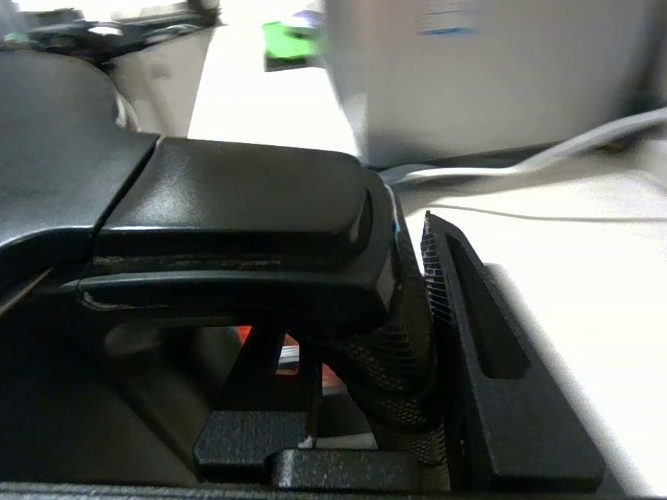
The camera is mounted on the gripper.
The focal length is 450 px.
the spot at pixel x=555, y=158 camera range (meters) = 0.551
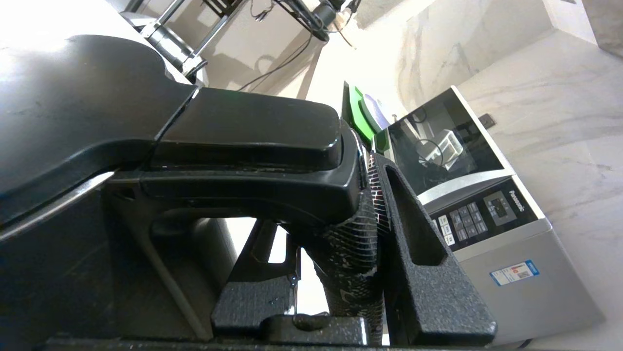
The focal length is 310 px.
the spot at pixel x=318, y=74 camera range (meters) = 0.924
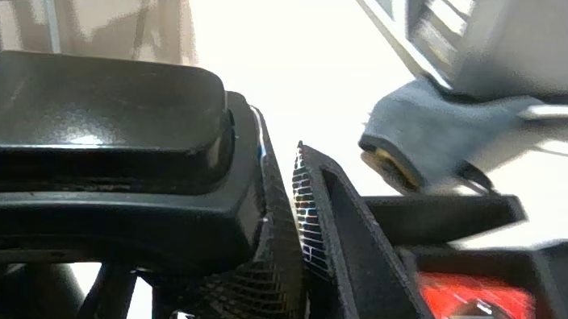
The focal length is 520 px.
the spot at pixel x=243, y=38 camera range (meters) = 0.662
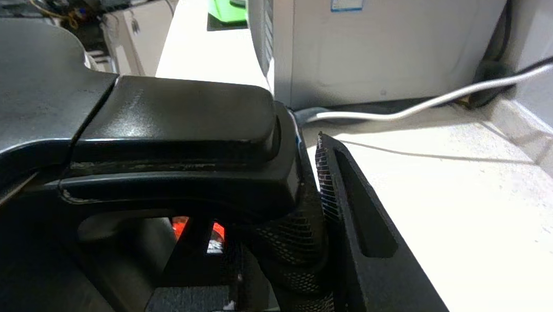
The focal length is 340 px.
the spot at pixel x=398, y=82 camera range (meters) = 0.561
